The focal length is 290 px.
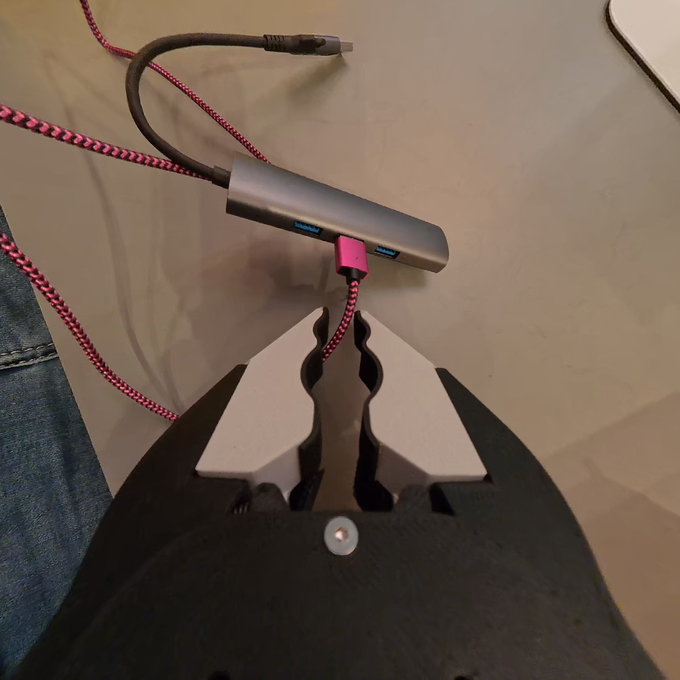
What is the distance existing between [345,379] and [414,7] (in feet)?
0.846

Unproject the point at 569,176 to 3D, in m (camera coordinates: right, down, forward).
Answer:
(0.144, -0.102, 0.179)

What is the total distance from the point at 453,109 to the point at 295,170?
4.35 inches

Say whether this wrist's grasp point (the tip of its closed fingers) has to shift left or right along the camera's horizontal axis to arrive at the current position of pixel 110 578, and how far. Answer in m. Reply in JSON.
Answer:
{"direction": "left", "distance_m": 0.039}

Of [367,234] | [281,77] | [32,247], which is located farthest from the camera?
[281,77]

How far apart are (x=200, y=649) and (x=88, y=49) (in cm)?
30.2

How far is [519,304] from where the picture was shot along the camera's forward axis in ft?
0.540

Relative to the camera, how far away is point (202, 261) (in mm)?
162

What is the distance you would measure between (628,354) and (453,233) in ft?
0.394

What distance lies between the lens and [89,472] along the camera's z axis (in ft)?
0.601

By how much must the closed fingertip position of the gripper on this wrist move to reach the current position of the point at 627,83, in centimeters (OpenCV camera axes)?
(19.3, -15.7, 3.9)

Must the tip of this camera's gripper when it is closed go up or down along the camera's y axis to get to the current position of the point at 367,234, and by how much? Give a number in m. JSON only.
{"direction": "up", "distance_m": 0.035}

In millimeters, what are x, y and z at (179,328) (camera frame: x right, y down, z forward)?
(-88, -6, 156)

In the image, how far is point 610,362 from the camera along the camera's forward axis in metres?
0.161

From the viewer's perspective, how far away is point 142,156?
11.3 cm

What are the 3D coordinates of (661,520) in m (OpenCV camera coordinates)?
(0.166, 0.094, 0.148)

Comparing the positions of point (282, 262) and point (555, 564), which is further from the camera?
point (282, 262)

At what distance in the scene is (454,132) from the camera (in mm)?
181

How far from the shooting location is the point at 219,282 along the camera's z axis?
0.527 feet

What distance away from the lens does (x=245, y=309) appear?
159 mm

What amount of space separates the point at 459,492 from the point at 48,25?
338 mm

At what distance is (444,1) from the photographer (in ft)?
0.648

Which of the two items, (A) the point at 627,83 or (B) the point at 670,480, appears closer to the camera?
(B) the point at 670,480

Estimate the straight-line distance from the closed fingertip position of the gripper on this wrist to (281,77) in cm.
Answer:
16.1

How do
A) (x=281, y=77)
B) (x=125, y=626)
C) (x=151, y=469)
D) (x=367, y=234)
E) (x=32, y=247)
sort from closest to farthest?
(x=125, y=626)
(x=151, y=469)
(x=367, y=234)
(x=32, y=247)
(x=281, y=77)

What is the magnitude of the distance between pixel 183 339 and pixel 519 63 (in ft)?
0.915

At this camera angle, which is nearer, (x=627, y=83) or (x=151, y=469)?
(x=151, y=469)
